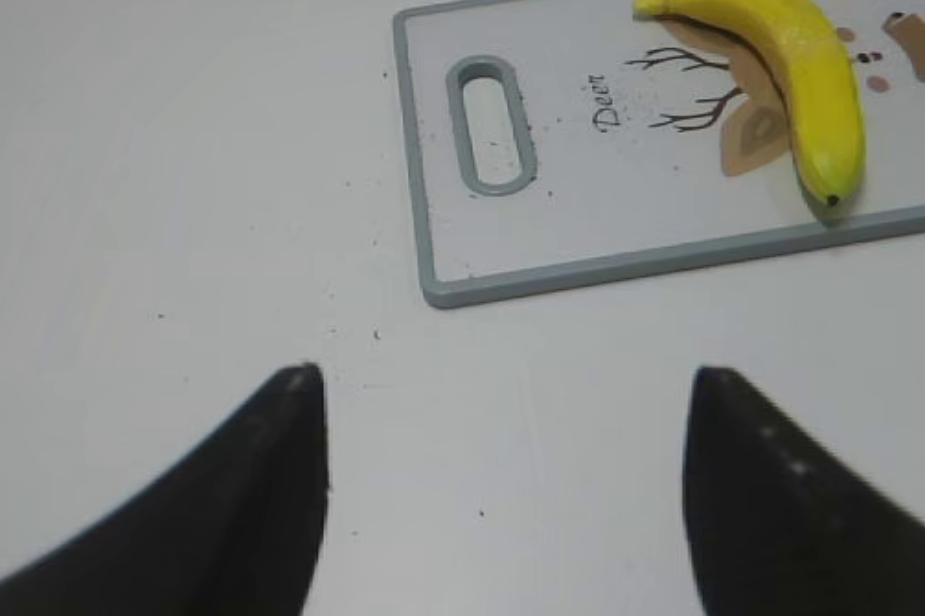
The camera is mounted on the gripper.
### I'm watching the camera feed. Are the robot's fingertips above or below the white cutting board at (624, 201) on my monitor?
The robot's fingertips appear below the white cutting board at (624, 201) in the image.

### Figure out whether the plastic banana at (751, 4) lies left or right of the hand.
Easy: right.

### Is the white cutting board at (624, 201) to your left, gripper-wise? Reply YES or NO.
NO.

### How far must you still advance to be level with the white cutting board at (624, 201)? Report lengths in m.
0.309 metres forward.

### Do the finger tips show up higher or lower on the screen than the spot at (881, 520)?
The finger tips are higher in the photo.

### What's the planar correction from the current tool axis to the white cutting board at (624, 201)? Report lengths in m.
It's 0.062 metres right and 0.084 metres down.

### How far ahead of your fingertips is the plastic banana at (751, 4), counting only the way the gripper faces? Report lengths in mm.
Around 387 millimetres forward.

